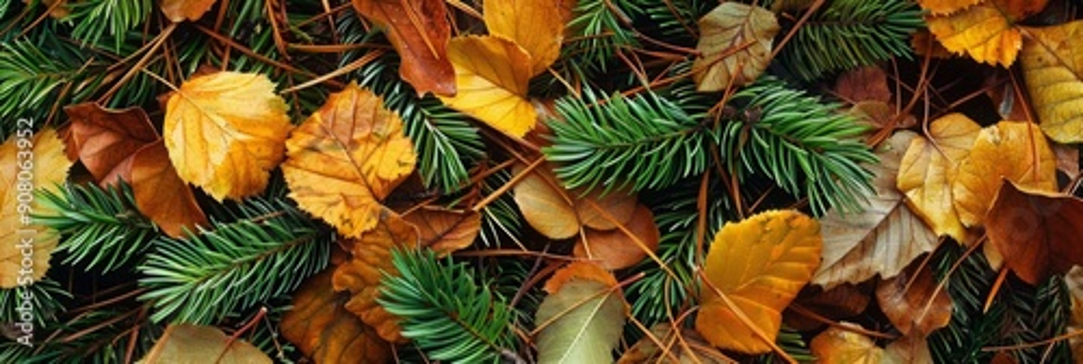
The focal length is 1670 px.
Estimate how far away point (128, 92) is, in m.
0.78
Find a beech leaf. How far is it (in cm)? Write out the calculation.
Pixel: (757, 278)
Edges: (715, 345), (796, 211)
Apparent span = sqrt((796 - 715)^2 + (345 - 211)^2) = 157 px
Physical span ≈ 7.1 cm
Depth = focal length * physical span / apparent span = 1670 * 7.1 / 157 = 75.5 cm
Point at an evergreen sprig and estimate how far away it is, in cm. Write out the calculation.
Pixel: (235, 263)
Edges: (141, 295), (328, 230)
Apparent span = sqrt((328 - 141)^2 + (295 - 230)^2) = 198 px
Physical span ≈ 8.9 cm
Depth = focal length * physical span / apparent span = 1670 * 8.9 / 198 = 75.1 cm
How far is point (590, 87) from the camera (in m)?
0.79
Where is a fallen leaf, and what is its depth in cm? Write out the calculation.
Pixel: (873, 228)
Edges: (828, 289), (915, 135)
Apparent span = sqrt((915 - 828)^2 + (289 - 135)^2) = 177 px
Physical span ≈ 8.1 cm
Depth = focal length * physical span / apparent span = 1670 * 8.1 / 177 = 76.4 cm
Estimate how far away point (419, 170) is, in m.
0.77
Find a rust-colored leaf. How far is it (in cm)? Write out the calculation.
Pixel: (347, 159)
Edges: (328, 222), (371, 92)
Apparent span = sqrt((371 - 328)^2 + (222 - 92)^2) = 137 px
Physical span ≈ 6.2 cm
Depth = focal length * physical span / apparent span = 1670 * 6.2 / 137 = 75.6 cm
